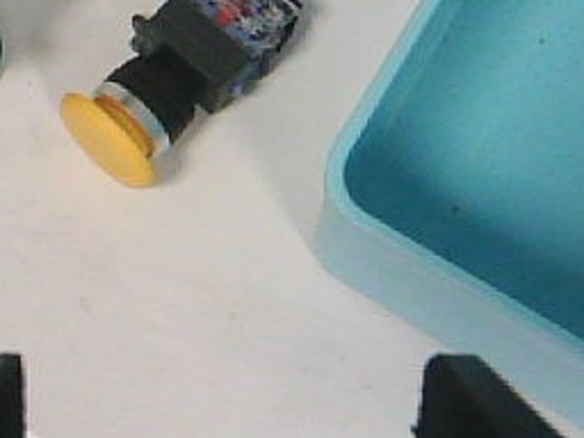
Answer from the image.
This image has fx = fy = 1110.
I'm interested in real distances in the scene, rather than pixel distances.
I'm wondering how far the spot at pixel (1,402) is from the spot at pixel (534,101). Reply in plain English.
About 0.301 meters apart.

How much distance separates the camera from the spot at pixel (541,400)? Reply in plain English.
The camera is 0.346 meters from the spot at pixel (541,400).

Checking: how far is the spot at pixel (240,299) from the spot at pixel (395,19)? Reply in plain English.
The distance is about 0.112 meters.

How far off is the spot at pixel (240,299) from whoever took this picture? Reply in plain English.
About 0.357 meters.

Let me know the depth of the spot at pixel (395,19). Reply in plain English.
0.385 meters or so.

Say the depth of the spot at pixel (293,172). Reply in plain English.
I'd say 0.368 meters.

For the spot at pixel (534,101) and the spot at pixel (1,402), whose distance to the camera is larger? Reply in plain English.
The spot at pixel (534,101), by depth.

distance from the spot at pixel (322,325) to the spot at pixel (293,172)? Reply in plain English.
They're about 0.051 meters apart.

